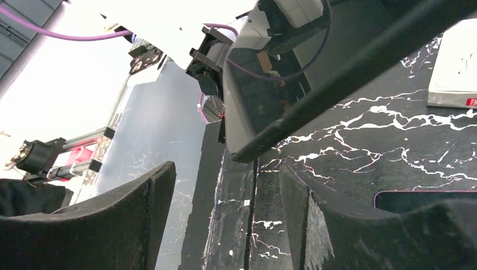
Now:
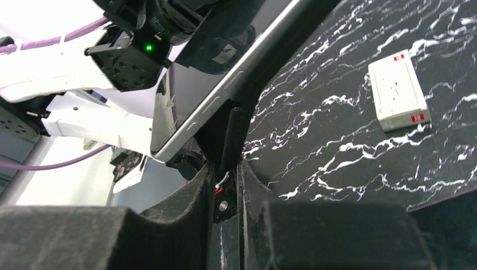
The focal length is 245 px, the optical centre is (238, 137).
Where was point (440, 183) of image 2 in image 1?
[461, 174]
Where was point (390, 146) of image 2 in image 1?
[426, 123]
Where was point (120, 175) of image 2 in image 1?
[136, 69]
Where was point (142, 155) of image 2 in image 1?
[162, 55]
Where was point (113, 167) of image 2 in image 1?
[131, 58]
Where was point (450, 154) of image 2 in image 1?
out of view
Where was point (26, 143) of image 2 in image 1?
[45, 6]
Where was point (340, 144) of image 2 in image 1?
[372, 104]
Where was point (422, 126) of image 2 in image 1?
[473, 113]
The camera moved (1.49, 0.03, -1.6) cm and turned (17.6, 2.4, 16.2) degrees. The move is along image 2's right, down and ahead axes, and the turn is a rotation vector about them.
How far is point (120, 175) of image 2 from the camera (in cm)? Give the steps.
In image 1: (136, 69)
Lens distortion: small
With the camera's turn undone = (136, 69) rotated by (-17.6, -2.4, -16.2) degrees = (121, 177)
Shift in y = 177 - 175 = 2 px, too small to triangulate
Estimated depth ~ 86.6 cm
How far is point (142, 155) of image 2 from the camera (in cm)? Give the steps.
In image 1: (162, 55)
Lens distortion: small
With the camera's turn undone = (162, 55) rotated by (-17.6, -2.4, -16.2) degrees = (145, 156)
Shift in x = 145 - 142 = 3 px, too small to triangulate
Estimated depth ~ 82.9 cm
